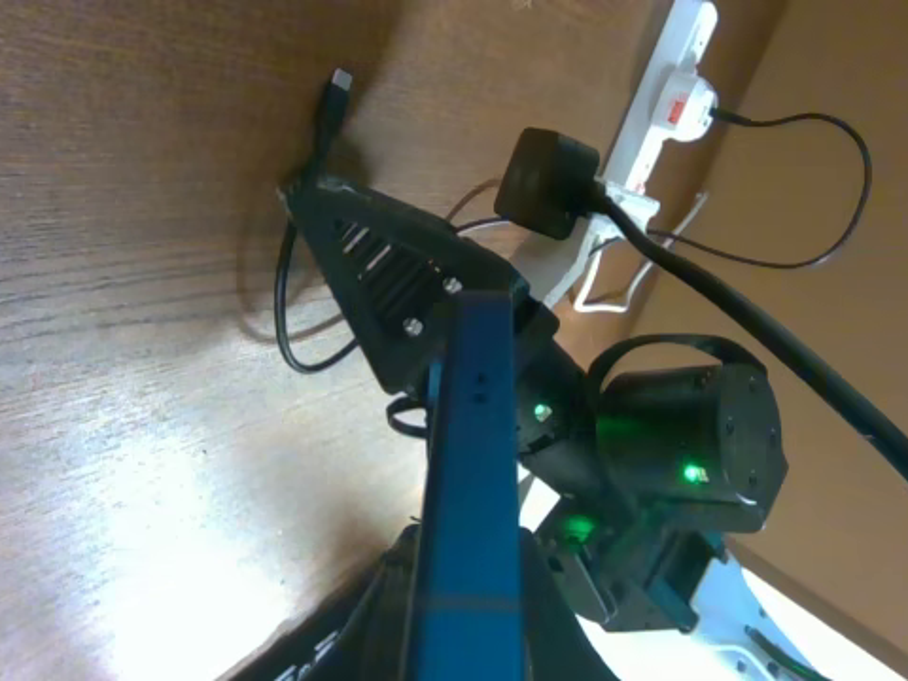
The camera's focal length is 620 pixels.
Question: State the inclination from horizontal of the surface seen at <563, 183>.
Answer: 48°

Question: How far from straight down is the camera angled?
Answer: 65°

